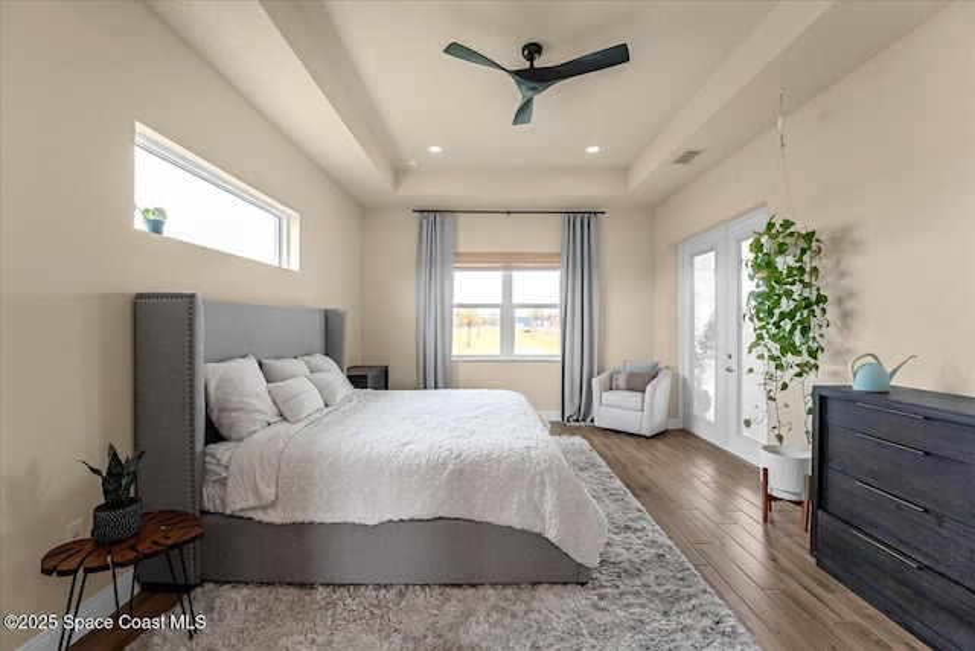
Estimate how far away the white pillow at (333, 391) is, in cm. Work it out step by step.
Opposite edges: (314, 372), (335, 405)
True span ≈ 28.0 cm
Span in the image = √((335 - 314)² + (405 - 372)²) = 39 px
Focal length ≈ 440 px
Depth = focal length × true span / span in the image = 440 × 28.0 / 39 = 315.9 cm
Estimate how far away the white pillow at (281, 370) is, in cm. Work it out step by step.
Opposite edges: (262, 370), (308, 367)
True span ≈ 29.9 cm
Span in the image = √((308 - 262)² + (370 - 367)²) = 46 px
Depth = focal length × true span / span in the image = 440 × 29.9 / 46 = 286.0 cm
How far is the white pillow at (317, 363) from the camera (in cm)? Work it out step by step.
Opposite edges: (299, 357), (341, 371)
True span ≈ 35.5 cm
Span in the image = √((341 - 299)² + (371 - 357)²) = 44 px
Depth = focal length × true span / span in the image = 440 × 35.5 / 44 = 355.0 cm
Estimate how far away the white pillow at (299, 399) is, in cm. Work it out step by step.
Opposite edges: (284, 380), (306, 418)
True span ≈ 26.3 cm
Span in the image = √((306 - 284)² + (418 - 380)²) = 44 px
Depth = focal length × true span / span in the image = 440 × 26.3 / 44 = 263.0 cm
